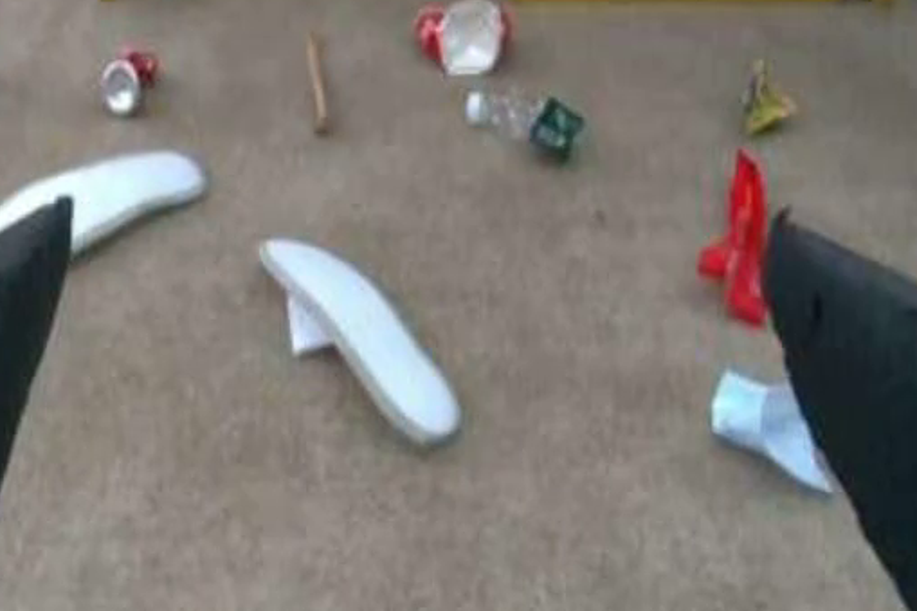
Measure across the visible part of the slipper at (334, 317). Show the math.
Physical size ≈ 22.3 cm
Edge pixels: (263, 264), (460, 413)
Apparent size = √((460 - 263)² + (413 - 264)²) = 247 px
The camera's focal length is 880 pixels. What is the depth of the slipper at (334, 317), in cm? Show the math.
Distance from the camera = focal length × physical size / apparent size = 880 × 22.3 / 247 = 79.4 cm
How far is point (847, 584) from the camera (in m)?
0.649
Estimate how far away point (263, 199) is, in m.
1.003
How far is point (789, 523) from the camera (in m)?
0.689
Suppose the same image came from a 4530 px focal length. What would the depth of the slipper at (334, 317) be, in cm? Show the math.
Distance from the camera = focal length × physical size / apparent size = 4530 × 22.3 / 247 = 409.0 cm
